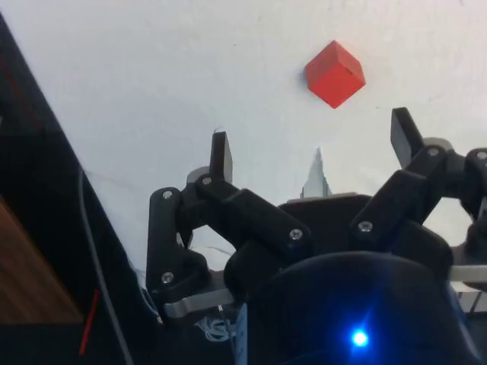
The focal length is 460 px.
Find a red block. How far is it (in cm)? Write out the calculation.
Location: (333, 72)
Endpoints: (315, 93), (354, 57)
Span in the image = sqrt((354 - 315)**2 + (93 - 57)**2) = 53 px
True span ~ 6.5 cm
Distance = focal length * true span / span in the image = 460 * 6.5 / 53 = 56.4 cm
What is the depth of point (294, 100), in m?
0.632
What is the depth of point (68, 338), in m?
1.184
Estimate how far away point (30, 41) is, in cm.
57.5
